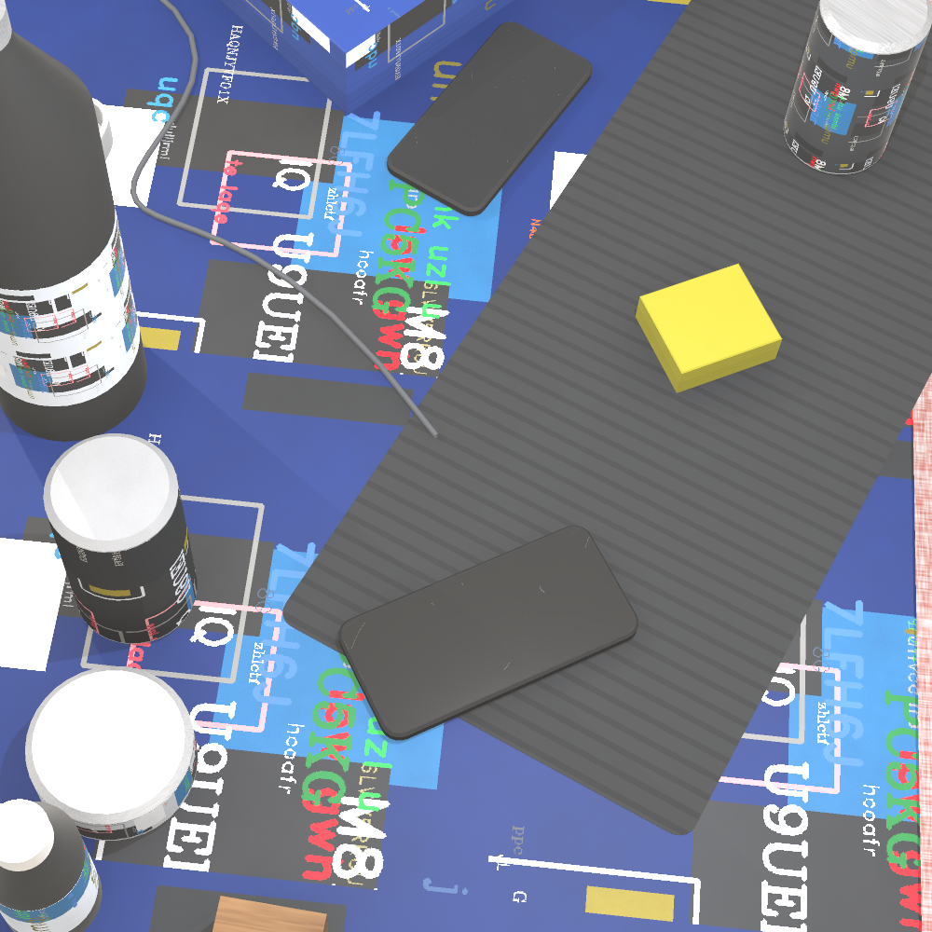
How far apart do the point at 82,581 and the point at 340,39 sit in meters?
0.389

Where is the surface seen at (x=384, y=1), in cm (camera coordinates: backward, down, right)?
(-117.6, -28.6, -5.0)

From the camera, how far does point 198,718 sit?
101.4cm

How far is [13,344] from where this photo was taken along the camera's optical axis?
1001 millimetres

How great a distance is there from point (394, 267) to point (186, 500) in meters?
0.197

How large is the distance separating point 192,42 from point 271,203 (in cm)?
13.5

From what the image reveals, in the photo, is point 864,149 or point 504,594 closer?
point 504,594

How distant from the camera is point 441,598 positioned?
104.4 cm

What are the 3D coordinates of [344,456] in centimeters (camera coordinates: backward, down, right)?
(-109.3, -0.6, -7.0)

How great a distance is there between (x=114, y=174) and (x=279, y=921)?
48.8 centimetres

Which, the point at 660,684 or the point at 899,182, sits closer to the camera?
the point at 660,684

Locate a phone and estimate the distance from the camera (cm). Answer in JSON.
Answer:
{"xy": [486, 632], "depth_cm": 103.5}

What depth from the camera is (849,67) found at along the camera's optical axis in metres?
1.113

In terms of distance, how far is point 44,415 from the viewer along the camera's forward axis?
3.492 ft

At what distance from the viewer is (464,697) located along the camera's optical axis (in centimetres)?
101.7

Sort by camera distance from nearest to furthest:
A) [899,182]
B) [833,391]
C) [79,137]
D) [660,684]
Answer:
[79,137]
[660,684]
[833,391]
[899,182]

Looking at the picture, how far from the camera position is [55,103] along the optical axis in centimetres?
88.2

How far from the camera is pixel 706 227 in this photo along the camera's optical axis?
3.868ft
